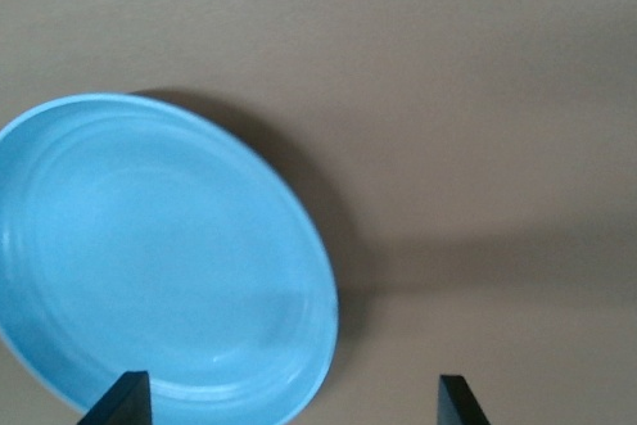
Q: Based on the wrist camera, what up or down move of the end effector aligns it with the blue plate located at (132, 242)?
[A] up: 29mm
[B] down: 29mm
A: [A]
Q: The blue plate located at (132, 242) — left of the gripper or not?
[A] Yes
[B] No
A: [A]
Q: Along the gripper's pointing direction, how far is the fingertip plane from the blue plate located at (132, 242)?
[A] 55mm
[B] 29mm
[C] 102mm
A: [C]
